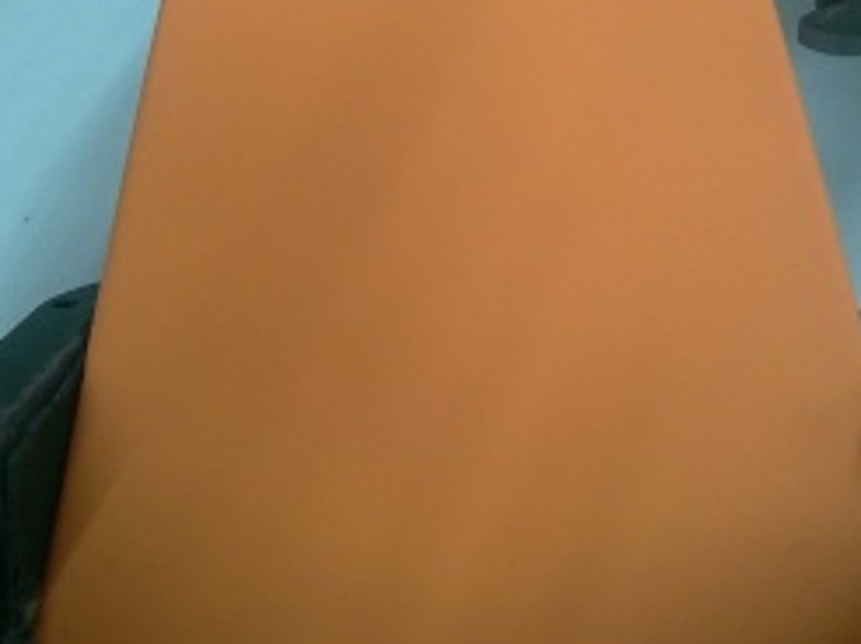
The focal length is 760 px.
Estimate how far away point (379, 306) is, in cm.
7.1
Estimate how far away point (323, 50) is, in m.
0.081
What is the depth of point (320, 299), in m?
0.071
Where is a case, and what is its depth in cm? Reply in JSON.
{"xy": [467, 253], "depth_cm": 7.2}
